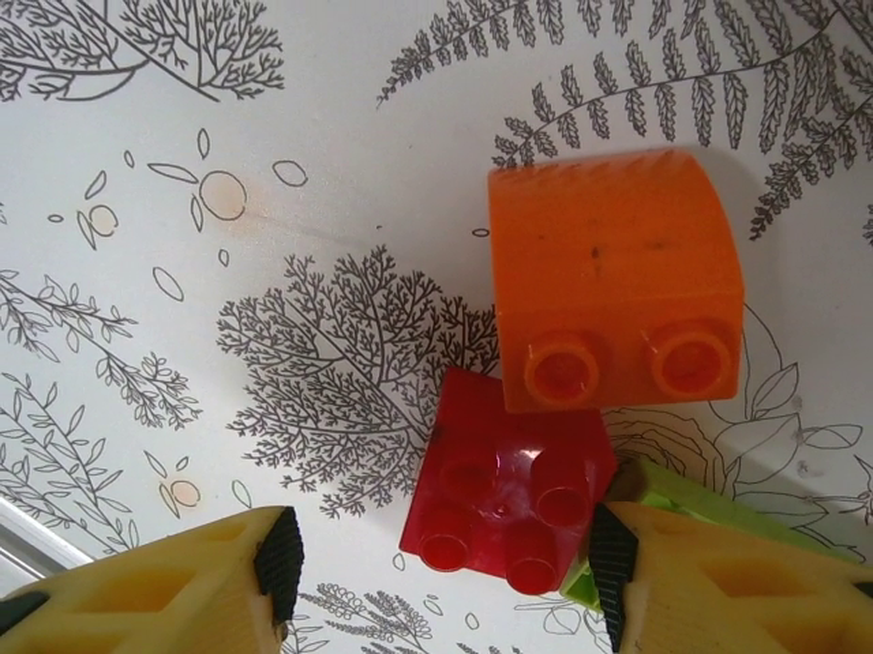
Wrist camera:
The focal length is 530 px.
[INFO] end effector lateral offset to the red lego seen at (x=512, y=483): right by 11 mm
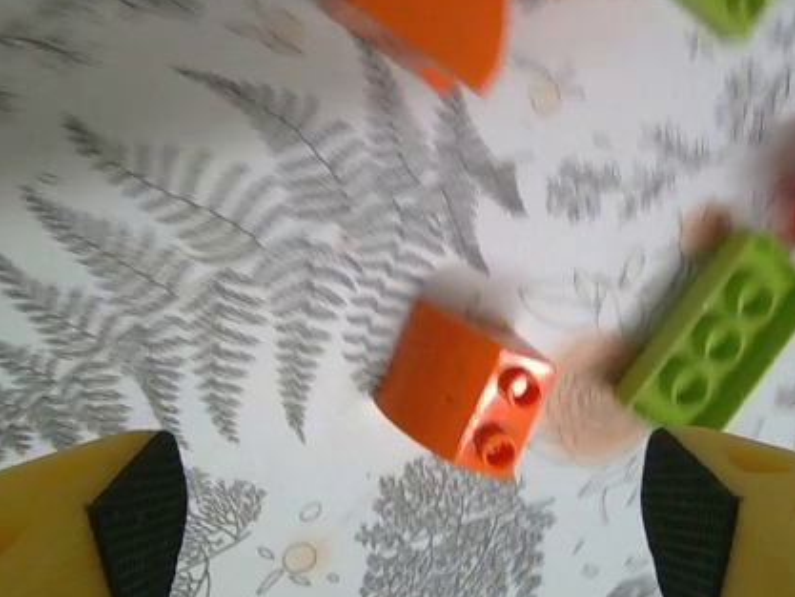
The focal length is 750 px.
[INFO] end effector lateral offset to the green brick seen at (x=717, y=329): right by 89 mm
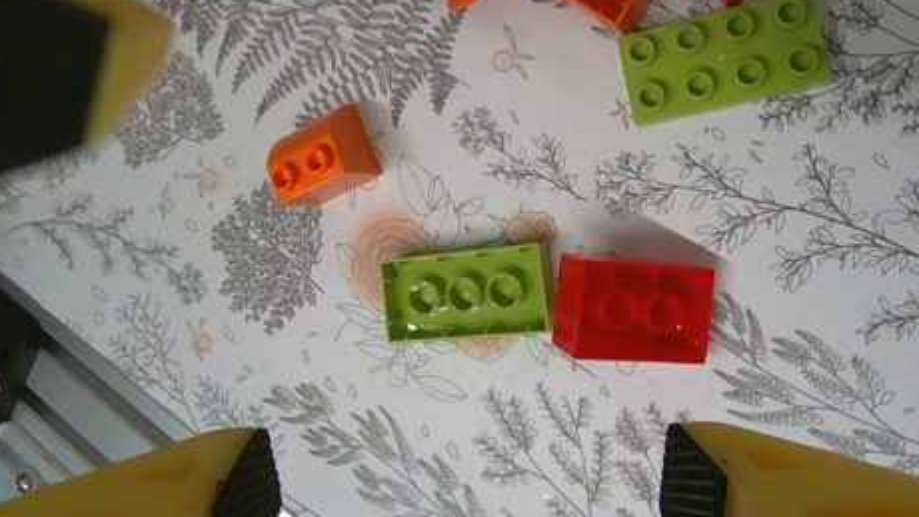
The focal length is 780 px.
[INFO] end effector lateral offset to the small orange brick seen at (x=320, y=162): left by 52 mm
